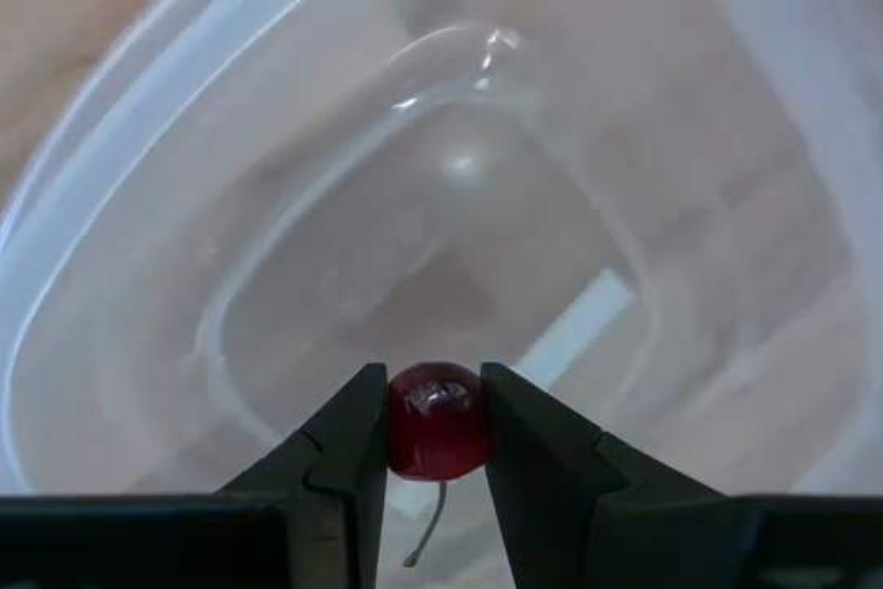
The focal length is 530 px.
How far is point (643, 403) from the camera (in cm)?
15.7
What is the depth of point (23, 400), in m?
0.125
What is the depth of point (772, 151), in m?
0.142
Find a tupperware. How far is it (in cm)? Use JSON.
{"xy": [66, 295], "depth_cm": 12.0}
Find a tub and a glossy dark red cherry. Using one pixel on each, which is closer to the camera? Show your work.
Tub: at (357, 246), depth ~ 12.9 cm
Glossy dark red cherry: at (437, 424), depth ~ 9.2 cm
Comparison: 9.2 < 12.9
Closer to the camera: glossy dark red cherry
